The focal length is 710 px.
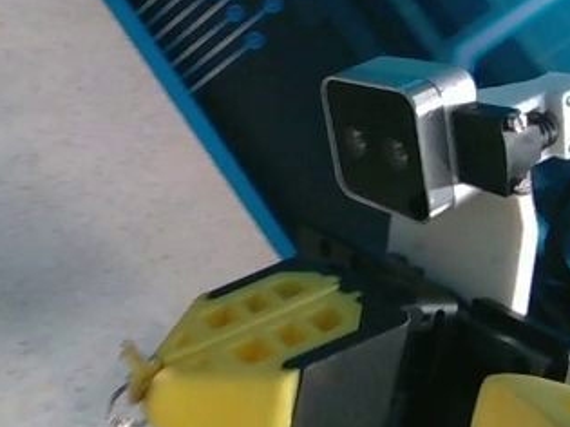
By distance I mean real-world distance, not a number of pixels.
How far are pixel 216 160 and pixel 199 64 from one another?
0.11 metres

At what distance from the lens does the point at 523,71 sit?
2.236 ft

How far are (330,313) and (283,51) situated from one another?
574mm

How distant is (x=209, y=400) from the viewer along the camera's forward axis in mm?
181

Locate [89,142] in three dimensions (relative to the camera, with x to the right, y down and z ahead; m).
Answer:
(-0.158, -0.057, 0.553)

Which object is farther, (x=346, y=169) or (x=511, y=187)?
(x=346, y=169)

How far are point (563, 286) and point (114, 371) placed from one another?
28.1 cm

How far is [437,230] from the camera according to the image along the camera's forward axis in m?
0.23

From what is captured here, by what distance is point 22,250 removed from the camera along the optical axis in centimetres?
42.8

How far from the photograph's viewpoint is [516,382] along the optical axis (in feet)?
0.31

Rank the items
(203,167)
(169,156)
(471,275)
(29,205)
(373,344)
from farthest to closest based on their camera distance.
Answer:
(203,167) → (169,156) → (29,205) → (471,275) → (373,344)

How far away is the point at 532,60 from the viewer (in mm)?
678

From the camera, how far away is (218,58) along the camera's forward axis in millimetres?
765

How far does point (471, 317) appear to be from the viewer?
0.21 m

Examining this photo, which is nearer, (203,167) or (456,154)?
(456,154)

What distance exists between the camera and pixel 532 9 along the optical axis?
0.67m

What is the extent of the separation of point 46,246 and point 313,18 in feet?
1.32

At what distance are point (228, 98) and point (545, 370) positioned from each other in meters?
0.61

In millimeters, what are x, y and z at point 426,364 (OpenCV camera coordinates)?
(38, 42, 211)

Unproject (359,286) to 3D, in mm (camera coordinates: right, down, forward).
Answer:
(21, 21, 214)

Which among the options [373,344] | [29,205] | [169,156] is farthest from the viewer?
[169,156]

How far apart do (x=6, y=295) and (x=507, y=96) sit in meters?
0.31
